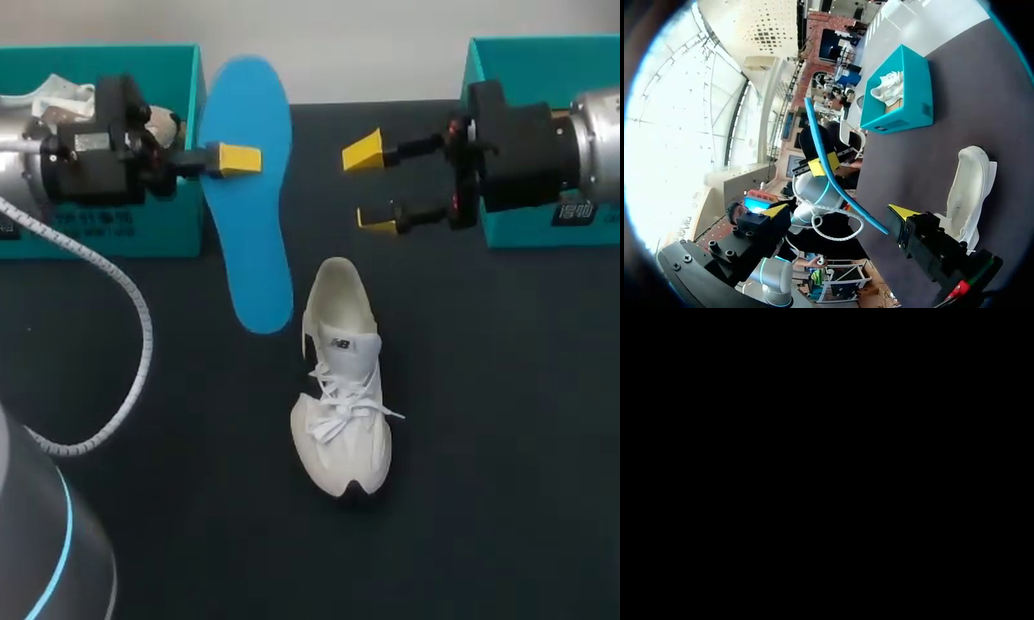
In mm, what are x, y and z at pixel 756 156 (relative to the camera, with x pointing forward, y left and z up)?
(7013, 4928, 51)

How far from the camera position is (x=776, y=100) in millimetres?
6791

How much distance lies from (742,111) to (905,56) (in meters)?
8.593

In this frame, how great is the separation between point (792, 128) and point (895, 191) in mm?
7266

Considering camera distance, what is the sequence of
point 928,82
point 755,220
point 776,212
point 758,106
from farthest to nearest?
point 758,106 > point 928,82 > point 776,212 > point 755,220

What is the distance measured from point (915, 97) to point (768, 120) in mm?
7942

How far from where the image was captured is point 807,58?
5.614 m

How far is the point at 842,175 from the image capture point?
2.450 metres

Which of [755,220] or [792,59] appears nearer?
[755,220]

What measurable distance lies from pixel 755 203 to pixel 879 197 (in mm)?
1363

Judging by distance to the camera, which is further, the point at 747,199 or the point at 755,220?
the point at 747,199

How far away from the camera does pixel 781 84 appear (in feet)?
21.288

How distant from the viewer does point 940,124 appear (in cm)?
33.0

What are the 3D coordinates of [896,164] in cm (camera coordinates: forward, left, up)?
(54.5, -25.0, -3.0)

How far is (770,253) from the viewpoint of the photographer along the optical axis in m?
0.062

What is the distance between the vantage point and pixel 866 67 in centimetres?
348.9

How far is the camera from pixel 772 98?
642.7 cm

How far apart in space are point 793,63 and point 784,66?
22.12 inches

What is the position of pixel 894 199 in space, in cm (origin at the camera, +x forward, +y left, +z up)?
(50.7, -23.3, -17.5)

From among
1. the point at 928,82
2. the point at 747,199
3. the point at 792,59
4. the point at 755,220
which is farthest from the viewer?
the point at 792,59

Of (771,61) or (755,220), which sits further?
(771,61)

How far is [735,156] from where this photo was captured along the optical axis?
630.4 cm

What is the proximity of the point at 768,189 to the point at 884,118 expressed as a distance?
22.042ft
